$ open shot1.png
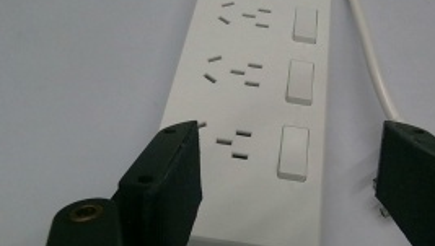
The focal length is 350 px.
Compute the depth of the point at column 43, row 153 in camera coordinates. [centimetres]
20.7
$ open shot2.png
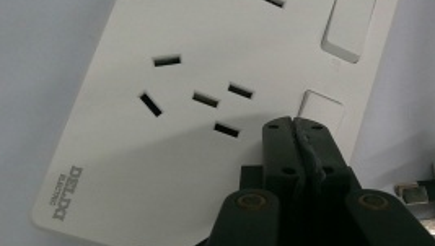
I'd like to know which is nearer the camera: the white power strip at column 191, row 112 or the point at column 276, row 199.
point at column 276, row 199
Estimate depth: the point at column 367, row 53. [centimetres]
11.4
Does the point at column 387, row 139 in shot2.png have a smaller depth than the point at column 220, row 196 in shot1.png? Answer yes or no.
yes
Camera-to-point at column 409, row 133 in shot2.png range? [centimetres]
13.8
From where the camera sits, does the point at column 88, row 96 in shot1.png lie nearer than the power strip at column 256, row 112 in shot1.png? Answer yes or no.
no
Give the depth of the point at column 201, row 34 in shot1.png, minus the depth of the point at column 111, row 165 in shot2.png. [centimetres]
11.1
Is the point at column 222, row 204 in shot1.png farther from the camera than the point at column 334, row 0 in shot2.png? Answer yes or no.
yes
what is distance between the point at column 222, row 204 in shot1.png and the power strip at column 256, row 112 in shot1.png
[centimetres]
5.2
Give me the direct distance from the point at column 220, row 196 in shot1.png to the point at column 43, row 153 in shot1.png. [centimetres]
10.6
